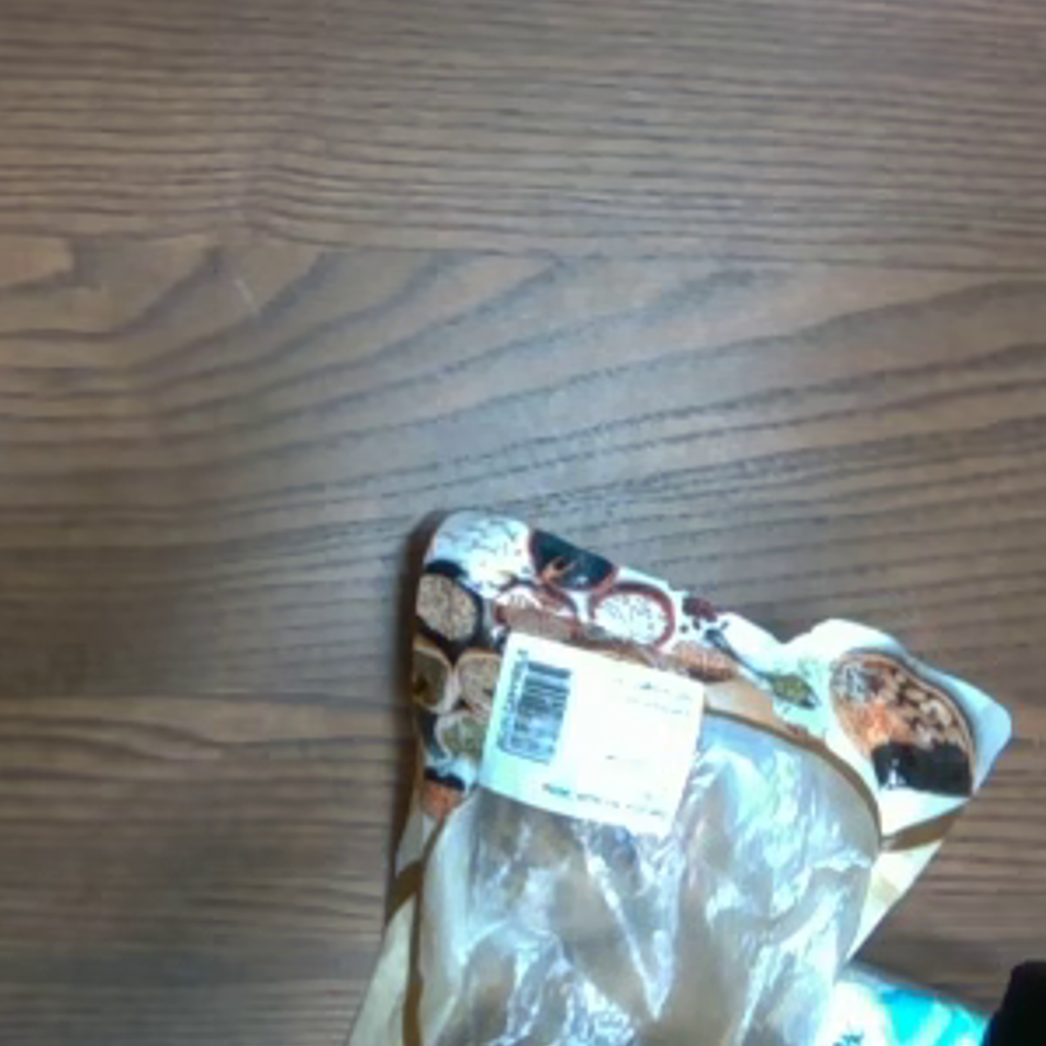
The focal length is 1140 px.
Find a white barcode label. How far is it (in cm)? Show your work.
Position in the image: (596, 715)
Edges: (494, 712), (691, 761)
Size in the image = √((691 - 494)² + (761 - 712)²) = 203 px
Actual size ≈ 4.8 cm
Depth = focal length × actual size / size in the image = 1140 × 4.8 / 203 = 27.0 cm
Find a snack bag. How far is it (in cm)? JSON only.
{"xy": [697, 781], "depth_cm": 27.2}
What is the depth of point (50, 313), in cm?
30.0
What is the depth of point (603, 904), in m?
0.28
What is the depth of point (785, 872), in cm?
27.2
